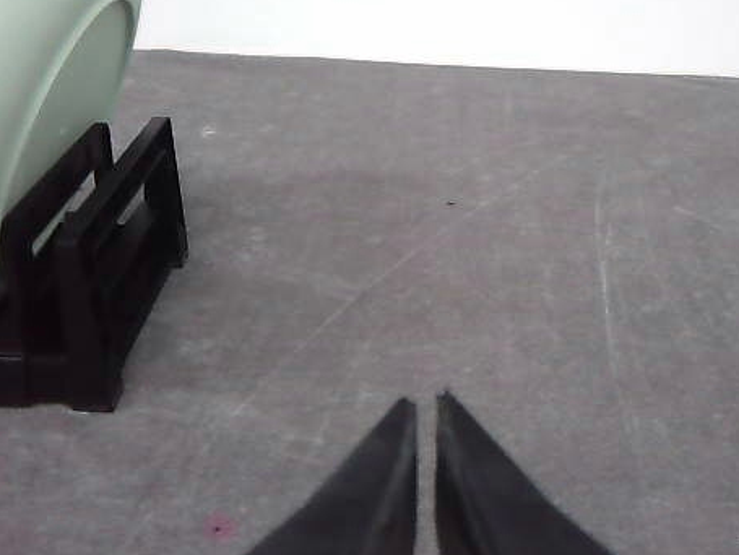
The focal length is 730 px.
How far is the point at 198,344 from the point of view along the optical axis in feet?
1.109

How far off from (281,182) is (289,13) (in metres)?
0.283

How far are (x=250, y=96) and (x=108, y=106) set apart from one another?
277mm

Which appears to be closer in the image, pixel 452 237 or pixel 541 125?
pixel 452 237

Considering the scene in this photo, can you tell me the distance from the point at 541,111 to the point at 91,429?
1.458ft

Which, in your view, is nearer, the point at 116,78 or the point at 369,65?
the point at 116,78

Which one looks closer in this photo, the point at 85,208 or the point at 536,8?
the point at 85,208

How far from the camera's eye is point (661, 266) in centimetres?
40.2

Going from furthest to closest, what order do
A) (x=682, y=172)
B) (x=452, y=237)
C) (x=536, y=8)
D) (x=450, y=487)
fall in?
(x=536, y=8), (x=682, y=172), (x=452, y=237), (x=450, y=487)

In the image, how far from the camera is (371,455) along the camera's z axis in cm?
10.3

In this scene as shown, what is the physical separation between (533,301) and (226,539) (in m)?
0.192

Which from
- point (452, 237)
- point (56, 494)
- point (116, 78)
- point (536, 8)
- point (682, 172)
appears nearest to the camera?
point (56, 494)

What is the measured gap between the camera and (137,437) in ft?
0.953

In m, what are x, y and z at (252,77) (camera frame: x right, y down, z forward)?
(-0.102, -0.176, 0.646)

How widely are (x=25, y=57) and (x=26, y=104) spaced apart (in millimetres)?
15

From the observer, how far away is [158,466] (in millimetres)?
279

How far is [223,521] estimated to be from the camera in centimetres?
25.9

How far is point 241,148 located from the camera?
51.8 centimetres

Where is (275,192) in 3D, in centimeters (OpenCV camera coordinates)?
(-5.9, -5.4, 46.5)

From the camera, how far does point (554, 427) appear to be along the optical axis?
0.973 feet

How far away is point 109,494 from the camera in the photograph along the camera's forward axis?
26.9 centimetres

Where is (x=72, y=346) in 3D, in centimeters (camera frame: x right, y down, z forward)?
(-11.1, 2.6, 28.8)

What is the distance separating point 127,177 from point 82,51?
0.175 feet
